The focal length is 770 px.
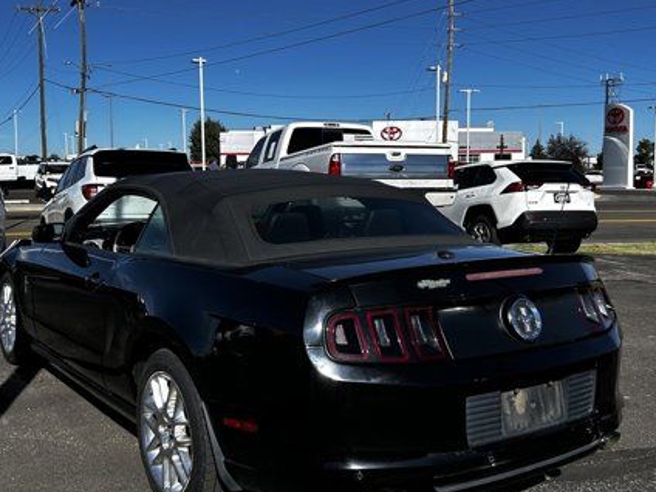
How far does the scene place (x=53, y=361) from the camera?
15.5 feet

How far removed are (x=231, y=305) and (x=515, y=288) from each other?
3.67 feet

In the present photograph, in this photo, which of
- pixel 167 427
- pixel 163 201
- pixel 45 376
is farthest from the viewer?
pixel 45 376

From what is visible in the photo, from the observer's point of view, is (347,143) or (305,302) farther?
(347,143)

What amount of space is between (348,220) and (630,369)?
118 inches

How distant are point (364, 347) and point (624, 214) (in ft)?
82.4

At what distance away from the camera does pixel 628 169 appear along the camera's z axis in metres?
60.6

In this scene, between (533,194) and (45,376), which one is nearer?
(45,376)

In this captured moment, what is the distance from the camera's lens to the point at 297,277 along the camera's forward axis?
2948mm

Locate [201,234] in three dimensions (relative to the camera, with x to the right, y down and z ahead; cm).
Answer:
(-59, -5, 359)

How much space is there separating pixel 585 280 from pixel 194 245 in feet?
5.77

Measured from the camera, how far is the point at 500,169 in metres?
13.5

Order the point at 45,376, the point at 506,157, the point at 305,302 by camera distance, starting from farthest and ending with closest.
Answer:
the point at 506,157
the point at 45,376
the point at 305,302

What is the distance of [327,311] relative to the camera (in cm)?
273

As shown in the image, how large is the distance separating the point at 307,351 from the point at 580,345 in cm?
122

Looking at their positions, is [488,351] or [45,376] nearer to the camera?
[488,351]

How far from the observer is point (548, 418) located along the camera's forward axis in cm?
305

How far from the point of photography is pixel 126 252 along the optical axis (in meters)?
4.04

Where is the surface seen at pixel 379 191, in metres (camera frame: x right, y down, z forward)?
(0.30, -0.32, 4.44)

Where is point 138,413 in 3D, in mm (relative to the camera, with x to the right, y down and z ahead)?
(-882, 781, 3546)

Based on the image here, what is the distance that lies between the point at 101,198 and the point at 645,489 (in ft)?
10.9

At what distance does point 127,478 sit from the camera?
3678mm

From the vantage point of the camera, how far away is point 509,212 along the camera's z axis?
42.9 ft
